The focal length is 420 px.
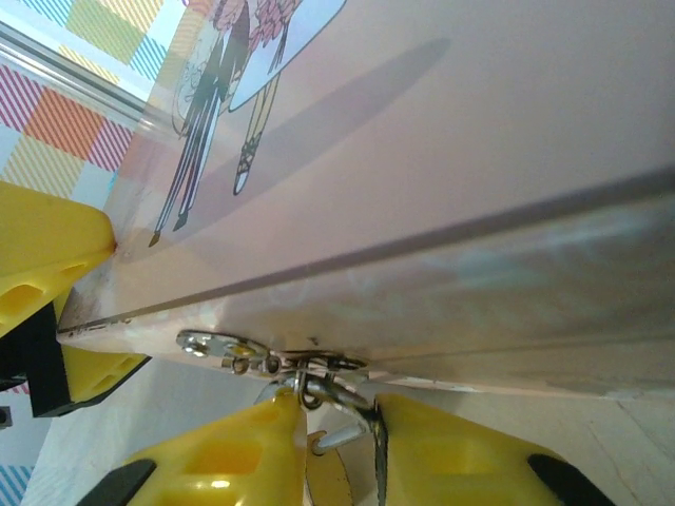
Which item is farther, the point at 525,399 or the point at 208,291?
the point at 525,399

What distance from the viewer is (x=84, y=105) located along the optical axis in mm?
668

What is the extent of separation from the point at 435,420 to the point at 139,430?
276 mm

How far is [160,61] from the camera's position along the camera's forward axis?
604 mm

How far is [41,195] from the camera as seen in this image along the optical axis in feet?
0.372

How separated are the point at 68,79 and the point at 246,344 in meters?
0.747

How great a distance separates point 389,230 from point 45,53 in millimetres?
785

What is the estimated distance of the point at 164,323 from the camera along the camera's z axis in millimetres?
79

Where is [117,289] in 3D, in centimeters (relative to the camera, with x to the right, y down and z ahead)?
(-5.6, 0.9, 10.8)

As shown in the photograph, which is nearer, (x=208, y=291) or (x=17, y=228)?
(x=208, y=291)

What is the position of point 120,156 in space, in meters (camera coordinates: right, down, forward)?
(-0.358, -0.166, 0.695)

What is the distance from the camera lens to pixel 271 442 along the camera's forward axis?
0.222ft

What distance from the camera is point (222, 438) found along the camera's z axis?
71 millimetres

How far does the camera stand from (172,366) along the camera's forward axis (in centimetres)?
28.2

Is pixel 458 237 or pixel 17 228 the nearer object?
pixel 458 237

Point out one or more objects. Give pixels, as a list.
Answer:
- key (378, 461)

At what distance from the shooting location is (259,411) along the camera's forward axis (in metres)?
0.079

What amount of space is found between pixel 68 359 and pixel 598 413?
0.195 meters
